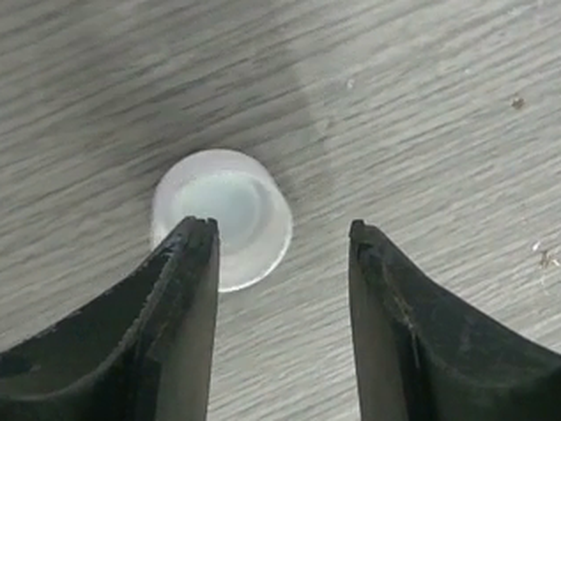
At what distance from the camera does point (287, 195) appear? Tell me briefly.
Roughly 17.1 centimeters.
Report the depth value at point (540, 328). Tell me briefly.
Roughly 20.8 centimeters from the viewpoint.
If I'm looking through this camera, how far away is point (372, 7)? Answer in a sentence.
It's about 15.4 centimeters away.
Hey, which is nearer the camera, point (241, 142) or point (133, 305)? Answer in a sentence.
It looks like point (133, 305) is nearer.
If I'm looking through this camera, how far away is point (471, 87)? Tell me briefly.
16.8 centimeters, roughly.
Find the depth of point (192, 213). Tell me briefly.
Looks like 16.4 centimeters.
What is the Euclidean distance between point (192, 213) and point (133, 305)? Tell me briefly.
roughly 6.8 centimeters
